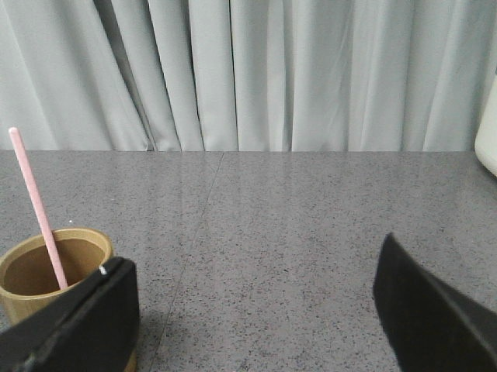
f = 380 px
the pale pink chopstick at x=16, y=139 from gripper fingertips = 264 mm
